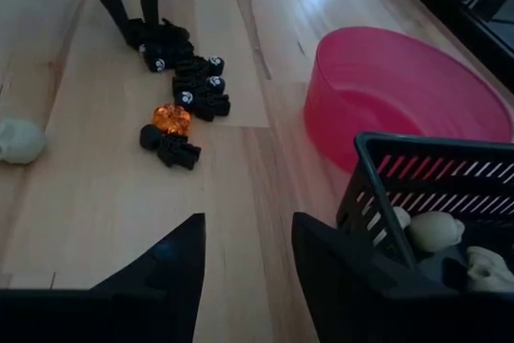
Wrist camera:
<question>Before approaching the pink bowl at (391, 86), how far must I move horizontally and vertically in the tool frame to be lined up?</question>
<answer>right by 12.2 centimetres, up by 3.5 centimetres</answer>
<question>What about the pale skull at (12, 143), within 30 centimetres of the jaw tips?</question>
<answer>yes</answer>
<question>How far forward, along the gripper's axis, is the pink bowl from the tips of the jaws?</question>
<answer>roughly 14.8 centimetres</answer>
